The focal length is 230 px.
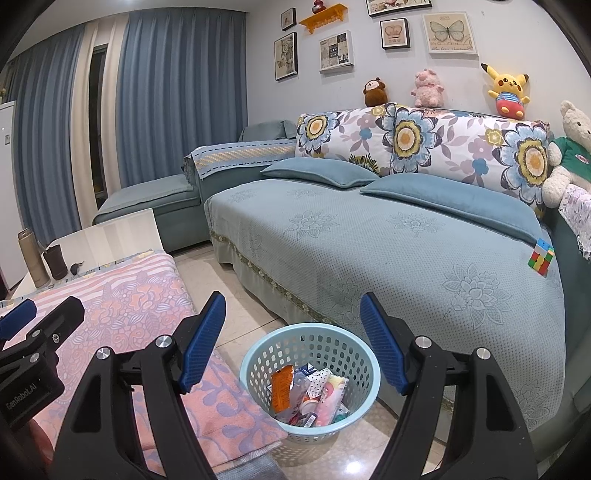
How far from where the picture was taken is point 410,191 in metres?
0.68

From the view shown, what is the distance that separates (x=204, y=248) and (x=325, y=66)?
1.56 m

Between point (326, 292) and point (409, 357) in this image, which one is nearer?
point (409, 357)

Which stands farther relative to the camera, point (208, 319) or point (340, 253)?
point (340, 253)

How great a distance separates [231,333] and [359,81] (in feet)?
5.18

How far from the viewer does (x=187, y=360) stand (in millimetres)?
68

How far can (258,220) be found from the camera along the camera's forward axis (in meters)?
0.74

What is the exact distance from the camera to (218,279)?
3.720ft

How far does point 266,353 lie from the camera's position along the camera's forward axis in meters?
0.46

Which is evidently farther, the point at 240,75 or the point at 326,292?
the point at 240,75

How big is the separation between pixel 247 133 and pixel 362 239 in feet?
6.89

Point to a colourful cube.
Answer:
[542,256]

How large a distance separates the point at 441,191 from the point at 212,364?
0.74 metres

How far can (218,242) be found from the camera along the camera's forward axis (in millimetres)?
1145

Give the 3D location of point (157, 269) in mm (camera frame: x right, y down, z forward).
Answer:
(-314, 68, 450)

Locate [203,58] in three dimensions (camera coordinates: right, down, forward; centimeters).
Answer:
(-100.7, -200.0, 175.4)

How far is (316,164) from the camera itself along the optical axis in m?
1.03

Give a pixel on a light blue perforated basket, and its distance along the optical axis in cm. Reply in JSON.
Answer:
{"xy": [259, 356], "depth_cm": 44.1}

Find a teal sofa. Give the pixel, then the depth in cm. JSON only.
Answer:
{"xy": [369, 251], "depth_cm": 47.5}

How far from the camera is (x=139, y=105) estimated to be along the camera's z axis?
1.59 meters
